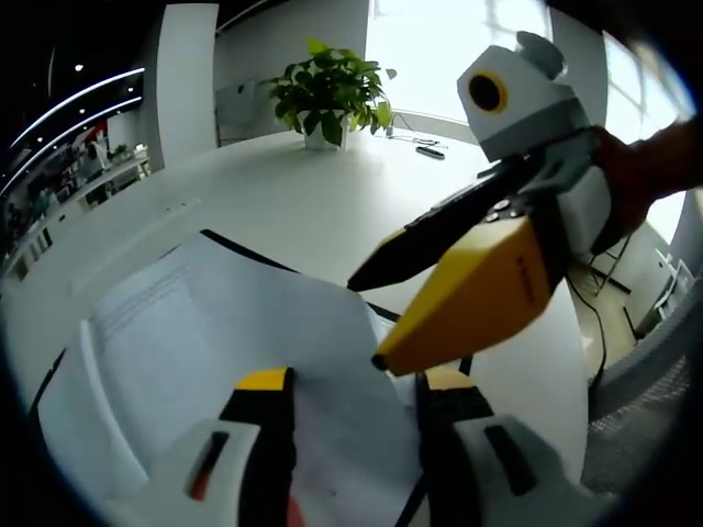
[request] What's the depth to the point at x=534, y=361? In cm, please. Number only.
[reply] 12.9
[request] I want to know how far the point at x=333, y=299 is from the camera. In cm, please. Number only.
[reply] 16.4
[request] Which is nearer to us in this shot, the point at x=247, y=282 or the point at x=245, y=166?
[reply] point at x=247, y=282
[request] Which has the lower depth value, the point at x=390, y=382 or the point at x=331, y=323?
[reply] point at x=390, y=382
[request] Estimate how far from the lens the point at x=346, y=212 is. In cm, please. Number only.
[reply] 29.7
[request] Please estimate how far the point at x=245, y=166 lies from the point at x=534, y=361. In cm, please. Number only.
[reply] 64.5
